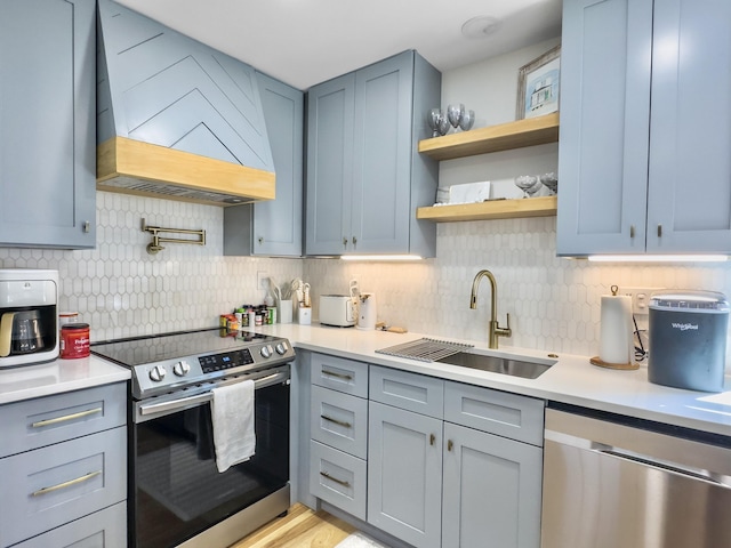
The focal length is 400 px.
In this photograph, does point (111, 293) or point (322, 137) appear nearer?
point (111, 293)

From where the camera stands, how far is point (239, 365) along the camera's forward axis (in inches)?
75.0

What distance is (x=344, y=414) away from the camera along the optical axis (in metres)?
2.05

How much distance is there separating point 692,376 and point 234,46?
8.27 ft

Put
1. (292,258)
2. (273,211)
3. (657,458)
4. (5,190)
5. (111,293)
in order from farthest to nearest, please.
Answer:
(292,258) → (273,211) → (111,293) → (5,190) → (657,458)

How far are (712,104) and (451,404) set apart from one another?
1437 millimetres

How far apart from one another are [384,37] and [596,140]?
3.75 ft

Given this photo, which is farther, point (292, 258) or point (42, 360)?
point (292, 258)

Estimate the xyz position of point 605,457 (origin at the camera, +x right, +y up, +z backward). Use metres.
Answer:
(0.79, -0.60, -1.32)

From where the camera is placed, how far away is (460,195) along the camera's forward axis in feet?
7.35

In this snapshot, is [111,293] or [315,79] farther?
[315,79]

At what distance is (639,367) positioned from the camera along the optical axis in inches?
67.1

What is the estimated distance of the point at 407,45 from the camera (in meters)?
2.12

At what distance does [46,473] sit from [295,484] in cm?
123

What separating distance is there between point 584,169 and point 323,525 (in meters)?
2.13

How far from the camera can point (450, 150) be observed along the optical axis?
2193 mm

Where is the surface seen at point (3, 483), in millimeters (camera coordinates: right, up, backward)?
(-1158, -672, -1298)

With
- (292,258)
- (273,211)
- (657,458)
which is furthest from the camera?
(292,258)

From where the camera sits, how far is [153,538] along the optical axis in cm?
164

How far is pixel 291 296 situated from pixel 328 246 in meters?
0.62

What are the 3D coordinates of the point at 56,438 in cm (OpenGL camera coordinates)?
(-107, -57, -141)

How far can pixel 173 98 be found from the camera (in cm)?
190

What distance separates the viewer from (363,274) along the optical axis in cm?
282
